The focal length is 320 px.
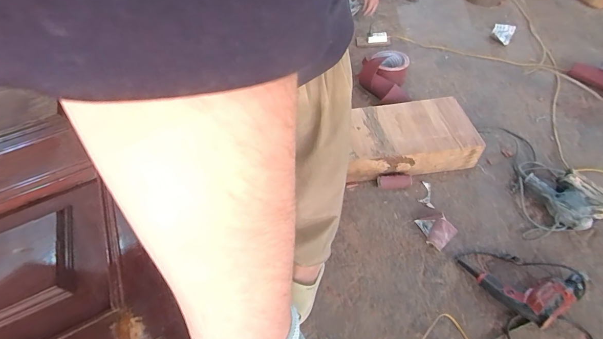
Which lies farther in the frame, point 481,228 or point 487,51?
point 487,51

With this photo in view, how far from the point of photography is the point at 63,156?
0.352 meters

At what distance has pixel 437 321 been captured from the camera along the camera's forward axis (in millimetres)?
906

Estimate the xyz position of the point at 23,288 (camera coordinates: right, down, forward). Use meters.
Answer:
(-0.221, 0.095, 0.256)

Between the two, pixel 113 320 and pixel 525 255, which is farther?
pixel 525 255

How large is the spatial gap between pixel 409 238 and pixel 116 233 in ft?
3.184

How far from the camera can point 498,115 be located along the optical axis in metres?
1.424

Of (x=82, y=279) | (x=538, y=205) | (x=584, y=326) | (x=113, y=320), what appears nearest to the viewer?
(x=113, y=320)

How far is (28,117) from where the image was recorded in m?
0.409

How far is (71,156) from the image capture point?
1.147 ft

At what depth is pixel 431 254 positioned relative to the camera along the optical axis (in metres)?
1.029

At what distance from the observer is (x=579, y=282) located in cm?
91.1

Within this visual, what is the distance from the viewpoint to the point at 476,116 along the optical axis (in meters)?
1.433

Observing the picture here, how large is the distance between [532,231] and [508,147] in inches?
15.20

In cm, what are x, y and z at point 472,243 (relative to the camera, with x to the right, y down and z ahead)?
(56.1, 24.2, 104.8)

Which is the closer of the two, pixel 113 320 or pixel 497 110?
pixel 113 320

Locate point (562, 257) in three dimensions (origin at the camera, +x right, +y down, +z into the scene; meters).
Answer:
(0.839, 0.283, 1.025)

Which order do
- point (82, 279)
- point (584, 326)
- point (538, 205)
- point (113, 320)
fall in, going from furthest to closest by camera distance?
point (538, 205)
point (584, 326)
point (82, 279)
point (113, 320)

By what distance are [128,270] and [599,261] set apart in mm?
1346

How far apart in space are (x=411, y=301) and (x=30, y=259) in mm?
920

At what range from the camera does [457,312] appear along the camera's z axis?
92.4 centimetres

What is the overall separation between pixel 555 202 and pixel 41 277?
133.2cm

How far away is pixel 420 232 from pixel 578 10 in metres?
2.099
